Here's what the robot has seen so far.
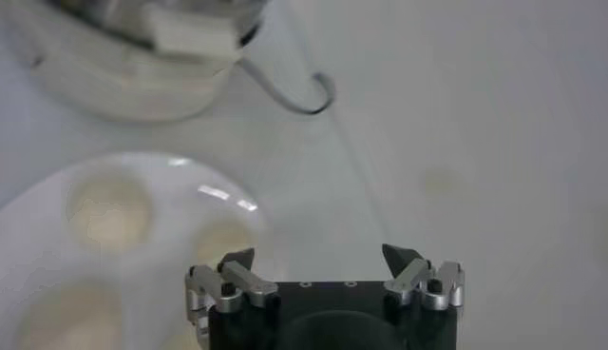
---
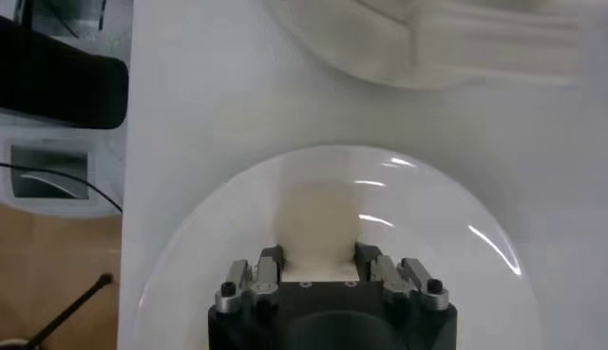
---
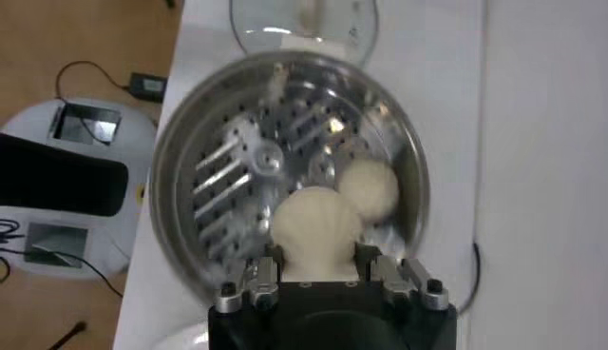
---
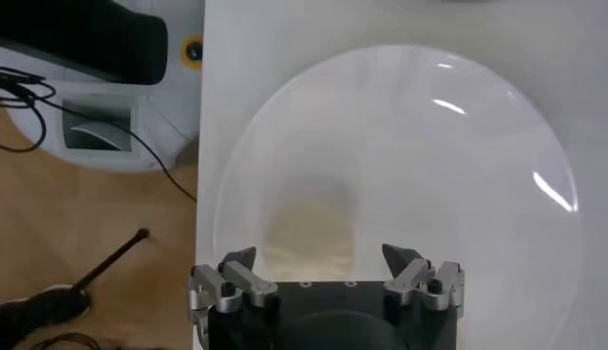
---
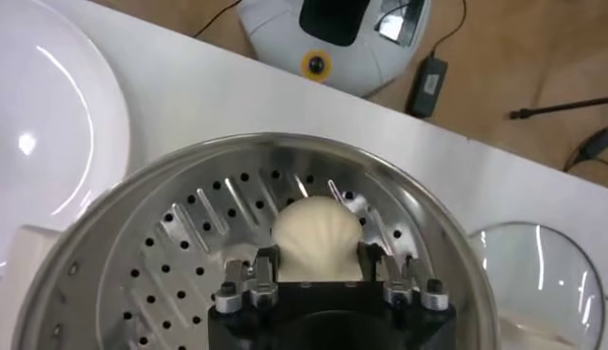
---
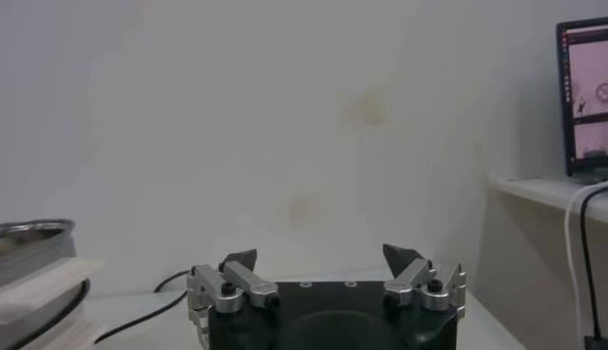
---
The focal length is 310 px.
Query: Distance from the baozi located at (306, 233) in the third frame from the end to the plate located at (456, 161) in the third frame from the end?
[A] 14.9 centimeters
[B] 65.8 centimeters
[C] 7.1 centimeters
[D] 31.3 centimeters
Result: [A]
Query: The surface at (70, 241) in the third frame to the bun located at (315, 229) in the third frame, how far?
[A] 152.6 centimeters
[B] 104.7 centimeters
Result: [B]
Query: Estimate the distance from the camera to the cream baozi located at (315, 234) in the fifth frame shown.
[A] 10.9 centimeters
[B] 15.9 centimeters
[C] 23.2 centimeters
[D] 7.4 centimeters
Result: [C]
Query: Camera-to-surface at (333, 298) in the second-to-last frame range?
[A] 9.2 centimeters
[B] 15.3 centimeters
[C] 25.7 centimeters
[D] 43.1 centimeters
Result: [B]
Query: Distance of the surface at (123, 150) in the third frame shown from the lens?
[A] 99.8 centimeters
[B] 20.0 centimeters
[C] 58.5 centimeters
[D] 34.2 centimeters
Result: [A]
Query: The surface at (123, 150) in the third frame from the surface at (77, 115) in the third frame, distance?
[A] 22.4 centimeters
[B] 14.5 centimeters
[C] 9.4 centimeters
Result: [A]
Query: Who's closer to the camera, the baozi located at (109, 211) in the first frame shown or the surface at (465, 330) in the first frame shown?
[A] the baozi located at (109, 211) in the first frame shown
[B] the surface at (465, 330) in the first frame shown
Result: [A]
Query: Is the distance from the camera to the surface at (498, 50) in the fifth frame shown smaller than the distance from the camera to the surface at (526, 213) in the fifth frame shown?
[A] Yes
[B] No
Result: [B]
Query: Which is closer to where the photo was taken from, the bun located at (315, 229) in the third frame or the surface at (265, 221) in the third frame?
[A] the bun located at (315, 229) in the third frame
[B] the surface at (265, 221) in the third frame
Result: [A]
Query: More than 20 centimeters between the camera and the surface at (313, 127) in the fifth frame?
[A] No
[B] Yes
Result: [B]
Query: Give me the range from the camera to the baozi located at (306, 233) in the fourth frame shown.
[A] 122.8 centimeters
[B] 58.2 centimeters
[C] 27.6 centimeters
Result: [C]
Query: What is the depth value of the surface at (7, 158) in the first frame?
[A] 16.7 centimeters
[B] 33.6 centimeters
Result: [B]
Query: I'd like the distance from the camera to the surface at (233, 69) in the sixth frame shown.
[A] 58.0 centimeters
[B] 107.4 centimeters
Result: [A]
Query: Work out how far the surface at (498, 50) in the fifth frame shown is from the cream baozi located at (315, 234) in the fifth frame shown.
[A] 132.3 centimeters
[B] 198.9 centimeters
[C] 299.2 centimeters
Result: [A]
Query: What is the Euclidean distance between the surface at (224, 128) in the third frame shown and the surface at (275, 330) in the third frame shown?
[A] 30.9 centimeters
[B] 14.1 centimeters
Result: [A]
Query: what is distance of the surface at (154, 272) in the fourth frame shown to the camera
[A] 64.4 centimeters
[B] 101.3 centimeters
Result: [B]
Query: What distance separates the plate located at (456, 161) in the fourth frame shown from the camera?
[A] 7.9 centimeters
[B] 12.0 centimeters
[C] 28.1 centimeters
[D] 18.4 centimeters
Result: [C]
